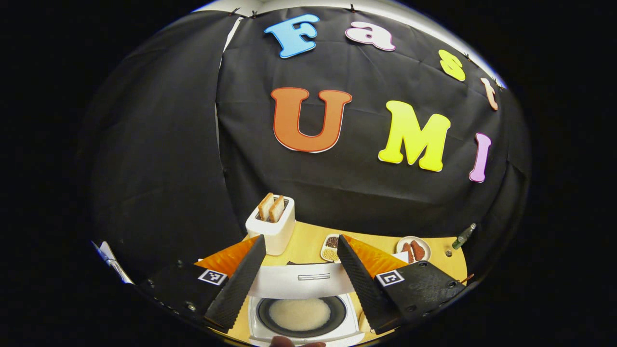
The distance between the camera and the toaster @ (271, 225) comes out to 42 cm.
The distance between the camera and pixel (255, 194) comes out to 76 cm.
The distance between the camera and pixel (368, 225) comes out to 67 cm.
